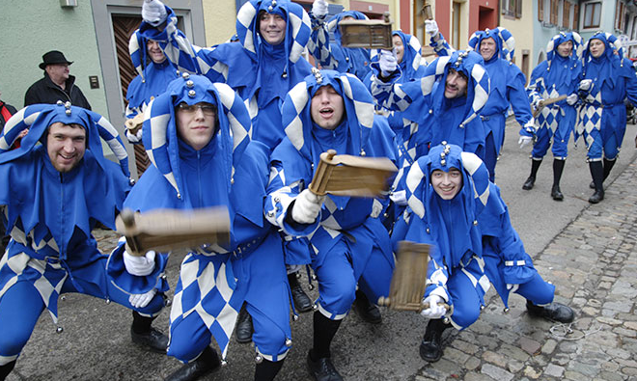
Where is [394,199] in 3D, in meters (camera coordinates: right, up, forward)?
(0.54, -0.06, 3.34)

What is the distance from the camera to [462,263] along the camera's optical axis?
9.50ft

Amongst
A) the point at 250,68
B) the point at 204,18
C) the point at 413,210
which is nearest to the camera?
the point at 413,210

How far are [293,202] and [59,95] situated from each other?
13.0ft

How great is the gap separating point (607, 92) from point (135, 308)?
5827 mm

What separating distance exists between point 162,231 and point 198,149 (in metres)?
0.56

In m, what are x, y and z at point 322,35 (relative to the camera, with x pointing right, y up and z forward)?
(0.04, 1.58, 4.79)

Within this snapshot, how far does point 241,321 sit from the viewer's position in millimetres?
3122

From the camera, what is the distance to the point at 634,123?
13136mm

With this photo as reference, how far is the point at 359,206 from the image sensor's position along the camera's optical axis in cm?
279

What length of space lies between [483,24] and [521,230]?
1377cm

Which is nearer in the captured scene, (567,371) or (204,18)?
(567,371)

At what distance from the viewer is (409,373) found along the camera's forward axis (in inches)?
107

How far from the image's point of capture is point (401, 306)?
240 cm

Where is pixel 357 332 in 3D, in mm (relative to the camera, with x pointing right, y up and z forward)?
(263, -956, 3165)

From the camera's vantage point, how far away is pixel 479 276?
113 inches

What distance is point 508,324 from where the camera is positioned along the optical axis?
3.18 metres

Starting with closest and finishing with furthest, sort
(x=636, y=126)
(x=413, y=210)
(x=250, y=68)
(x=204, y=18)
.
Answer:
(x=413, y=210) → (x=250, y=68) → (x=204, y=18) → (x=636, y=126)

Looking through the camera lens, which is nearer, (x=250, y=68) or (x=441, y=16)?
(x=250, y=68)

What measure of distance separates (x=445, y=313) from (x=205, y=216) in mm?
1480

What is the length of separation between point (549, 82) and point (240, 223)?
539cm

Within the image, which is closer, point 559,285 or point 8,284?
point 8,284

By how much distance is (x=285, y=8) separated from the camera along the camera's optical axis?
133 inches
